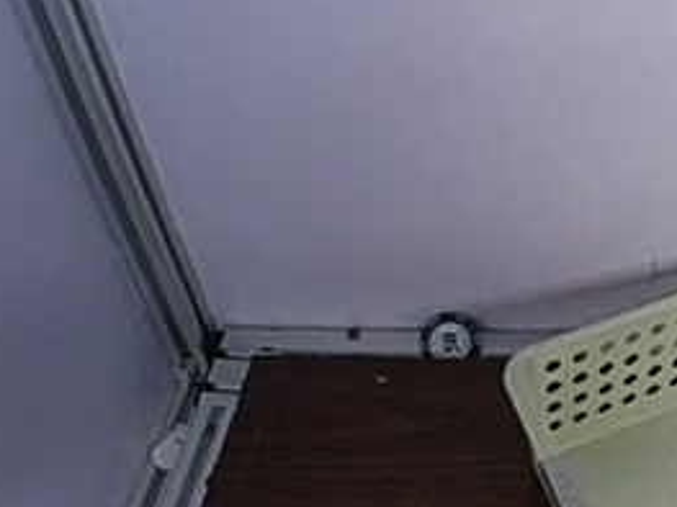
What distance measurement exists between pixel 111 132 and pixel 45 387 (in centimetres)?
15.5

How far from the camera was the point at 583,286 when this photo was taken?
0.526 meters

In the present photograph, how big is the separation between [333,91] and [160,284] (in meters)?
0.187

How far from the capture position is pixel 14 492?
1.383 ft

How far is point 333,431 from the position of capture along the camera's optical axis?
50.8cm

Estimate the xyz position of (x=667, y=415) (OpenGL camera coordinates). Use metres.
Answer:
(0.186, -0.093, -0.461)

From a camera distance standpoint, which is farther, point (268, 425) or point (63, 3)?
point (268, 425)

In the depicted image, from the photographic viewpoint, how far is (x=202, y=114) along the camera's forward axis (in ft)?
1.628

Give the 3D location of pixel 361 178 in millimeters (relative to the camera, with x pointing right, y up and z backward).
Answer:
(14, 44, -506)

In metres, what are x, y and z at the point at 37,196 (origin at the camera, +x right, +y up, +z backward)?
(-0.163, 0.030, -0.449)

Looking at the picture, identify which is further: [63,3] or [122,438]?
[122,438]

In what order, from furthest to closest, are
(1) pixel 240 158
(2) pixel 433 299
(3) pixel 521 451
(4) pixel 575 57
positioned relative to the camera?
(2) pixel 433 299
(1) pixel 240 158
(3) pixel 521 451
(4) pixel 575 57

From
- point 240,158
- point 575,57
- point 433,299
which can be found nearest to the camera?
point 575,57

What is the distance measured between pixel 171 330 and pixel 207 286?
39 millimetres

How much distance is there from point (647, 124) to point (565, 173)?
56mm

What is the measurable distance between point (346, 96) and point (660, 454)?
0.859ft

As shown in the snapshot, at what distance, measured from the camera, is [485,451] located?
1.561ft

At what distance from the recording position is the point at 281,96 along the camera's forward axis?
47.7 cm

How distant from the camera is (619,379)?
0.439 m

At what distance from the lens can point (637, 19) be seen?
15.87 inches

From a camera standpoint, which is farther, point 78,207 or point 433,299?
point 433,299

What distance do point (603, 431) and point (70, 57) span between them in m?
0.361

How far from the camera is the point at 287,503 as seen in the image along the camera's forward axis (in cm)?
47.4
